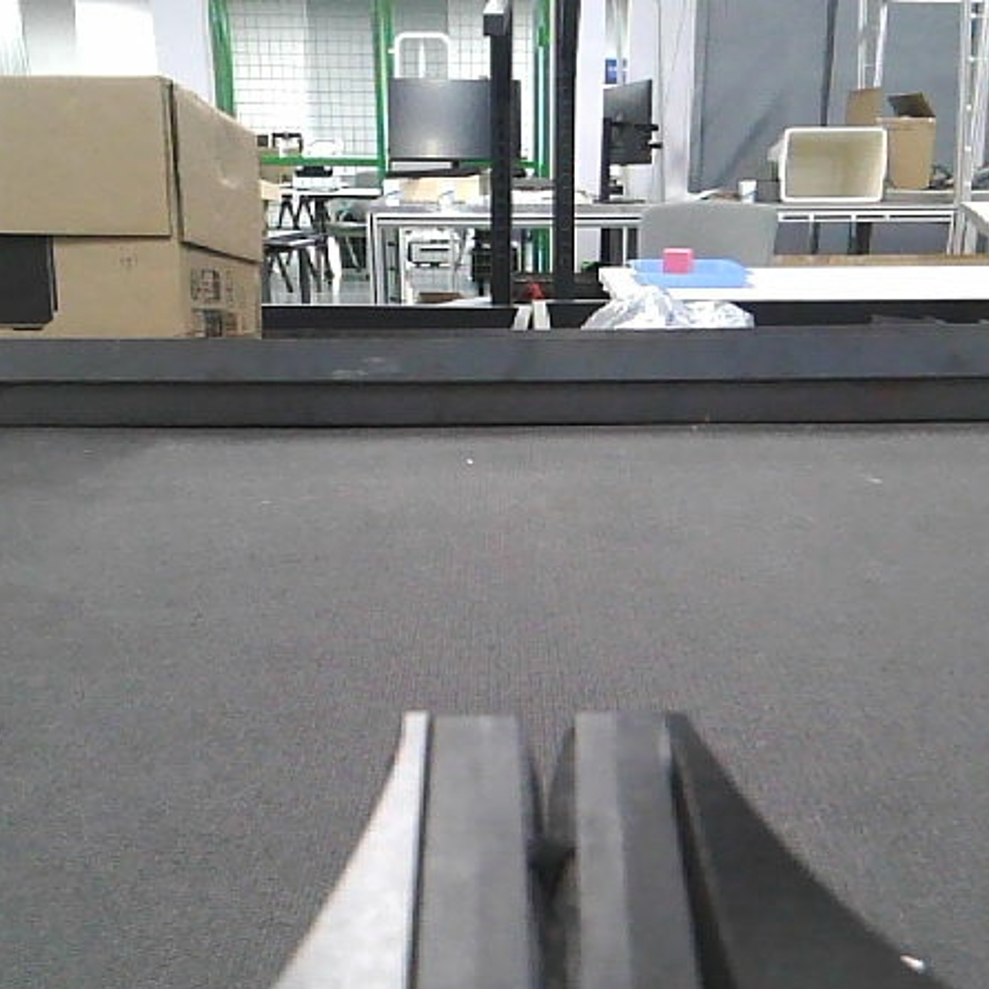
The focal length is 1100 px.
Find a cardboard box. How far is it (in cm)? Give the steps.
Position in the image: (54, 205)
Opposite edges: (49, 78), (49, 335)
Span in pixels = 335 - 78 = 257 px
Real span ~ 21.3 cm
Depth = focal length * real span / span in pixels = 1100 * 21.3 / 257 = 91.2 cm
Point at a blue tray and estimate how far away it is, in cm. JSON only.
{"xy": [730, 278], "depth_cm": 223.7}
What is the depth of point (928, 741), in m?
0.45
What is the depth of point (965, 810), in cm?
40.0
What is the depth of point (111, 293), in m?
0.96
